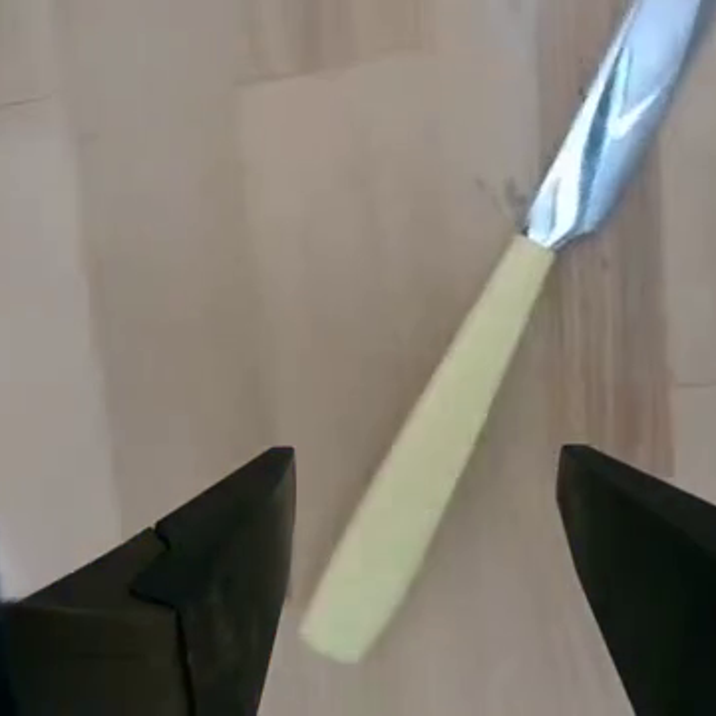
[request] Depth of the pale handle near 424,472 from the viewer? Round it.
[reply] 6 inches.
